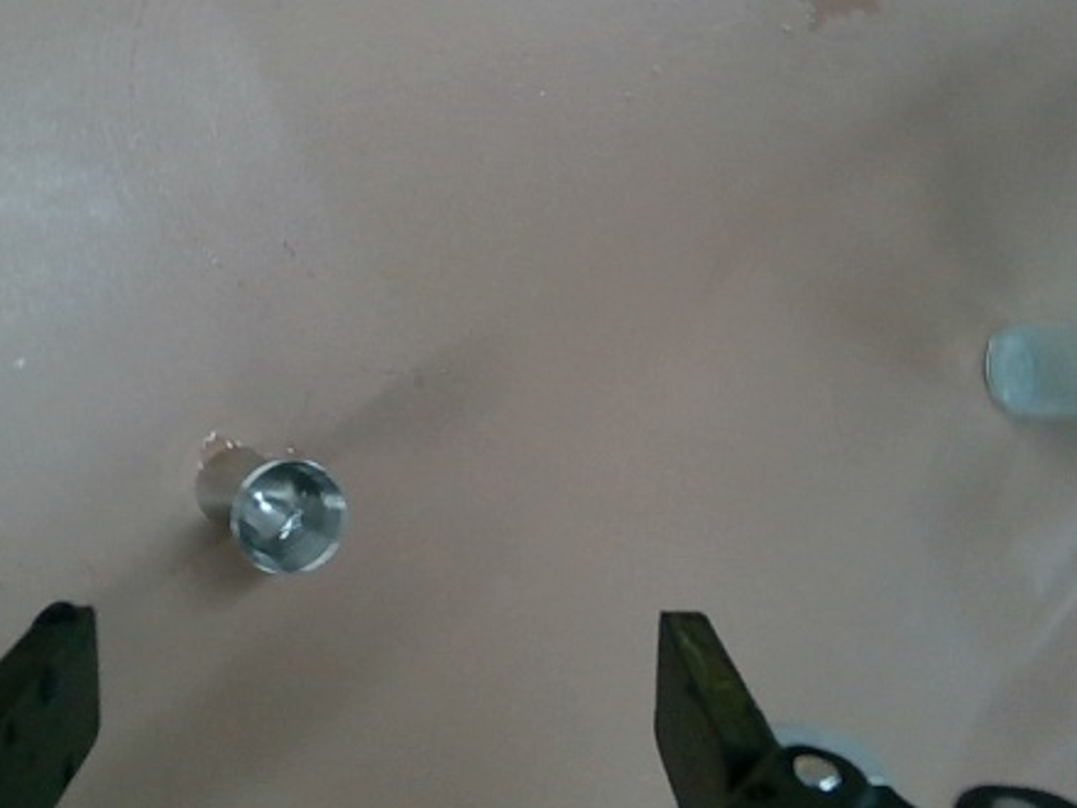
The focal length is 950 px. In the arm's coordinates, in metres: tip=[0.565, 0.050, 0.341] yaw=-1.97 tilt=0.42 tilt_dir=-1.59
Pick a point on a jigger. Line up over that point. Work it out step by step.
Jigger: at (290, 512)
Going straight down, the gripper lands at: (161, 433)
Offset right in the image ≈ 0.044 m
Offset up in the image ≈ -0.028 m
Image right, in the arm's axes = (cos(yaw), sin(yaw)) = (cos(-1.97), sin(-1.97)) = (-0.389, -0.921)
Image up, in the arm's axes = (-sin(yaw), cos(yaw)) = (0.921, -0.389)
Move = offset right · image right + offset up · image up = 0.044 · (-0.389, -0.921) + (-0.028) · (0.921, -0.389) = (-0.043, -0.030) m
Goal = tip + move = (0.565, 0.050) + (-0.043, -0.030) = (0.522, 0.020) m
Distance to move = √((-0.043)² + (-0.030)²) = 0.052 m
Lined up before moving (within 0.02 m)? 0.052 ≥ 0.02, so no
